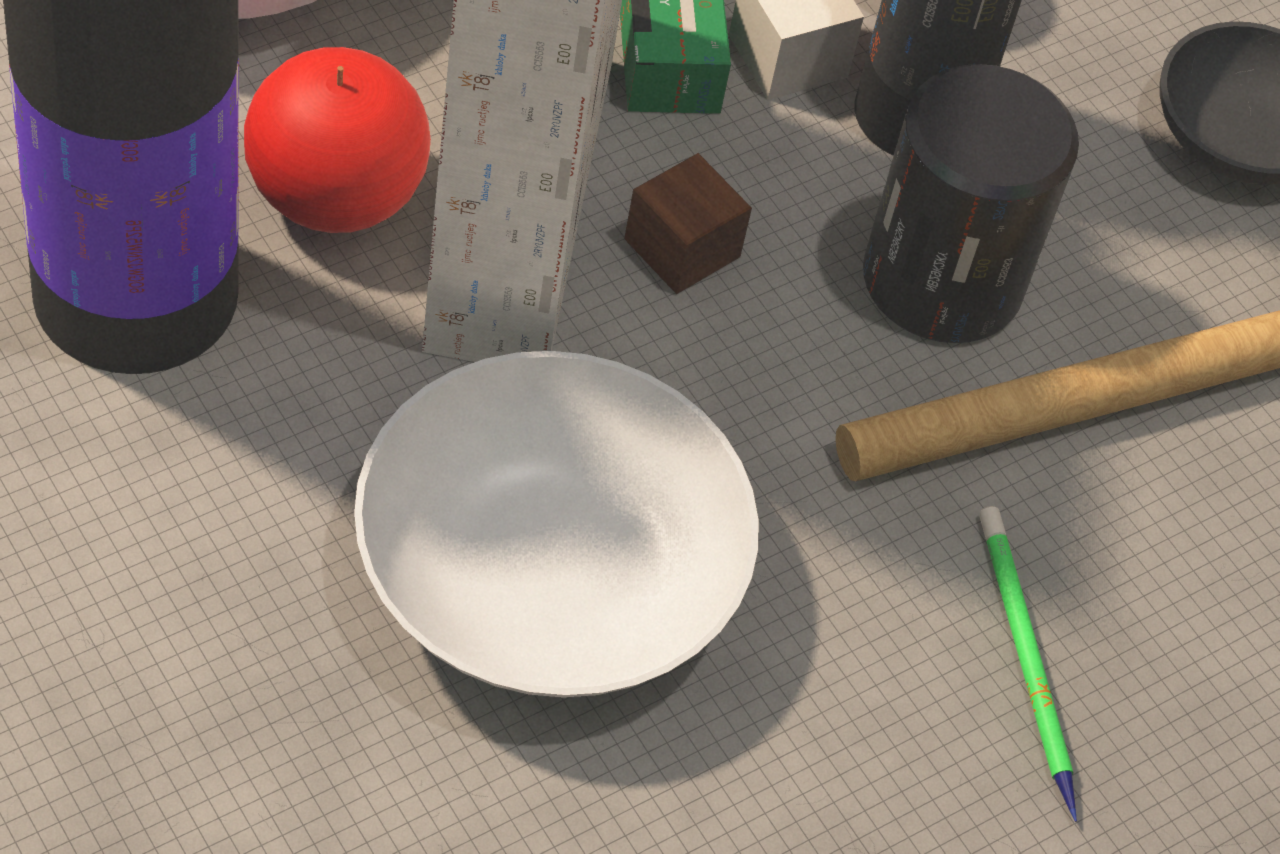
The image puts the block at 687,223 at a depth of 1254mm.
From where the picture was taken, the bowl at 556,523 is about 1200mm away.
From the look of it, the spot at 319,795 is 1122mm from the camera.
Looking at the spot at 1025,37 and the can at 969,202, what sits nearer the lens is the can at 969,202.
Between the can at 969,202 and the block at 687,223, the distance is 130mm.
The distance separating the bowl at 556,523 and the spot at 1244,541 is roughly 298mm.
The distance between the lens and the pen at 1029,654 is 1185mm.
